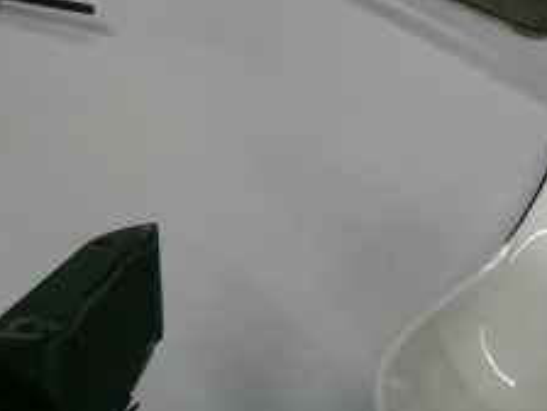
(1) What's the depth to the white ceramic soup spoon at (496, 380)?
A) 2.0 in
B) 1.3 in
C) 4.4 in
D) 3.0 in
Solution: C)
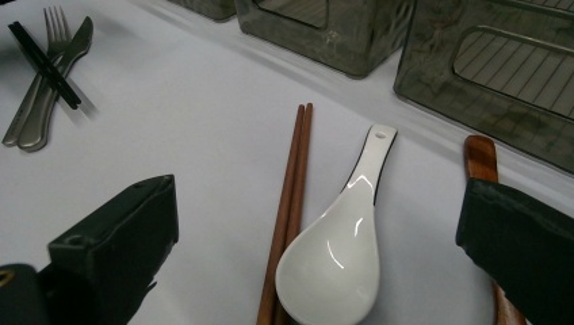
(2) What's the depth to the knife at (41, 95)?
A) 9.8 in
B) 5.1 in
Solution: A)
